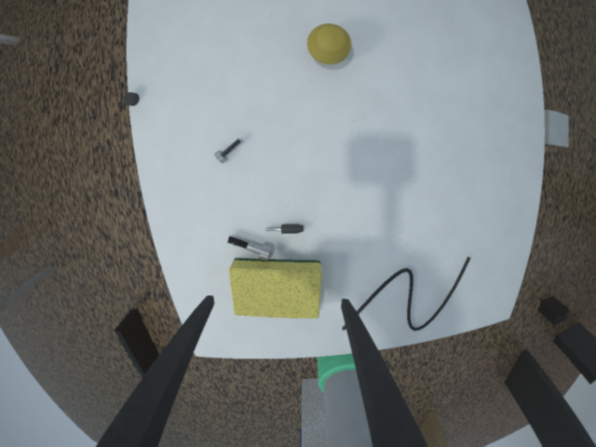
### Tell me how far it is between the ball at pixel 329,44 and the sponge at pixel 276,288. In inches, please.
Approximately 10.0 in

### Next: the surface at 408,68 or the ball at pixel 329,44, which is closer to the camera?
The ball at pixel 329,44

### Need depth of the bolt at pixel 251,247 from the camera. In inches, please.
Approximately 11.3 in

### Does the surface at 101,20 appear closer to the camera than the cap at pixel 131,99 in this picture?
No

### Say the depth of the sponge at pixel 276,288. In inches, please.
Approximately 11.3 in

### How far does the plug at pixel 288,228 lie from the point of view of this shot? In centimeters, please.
Approximately 28.3 cm

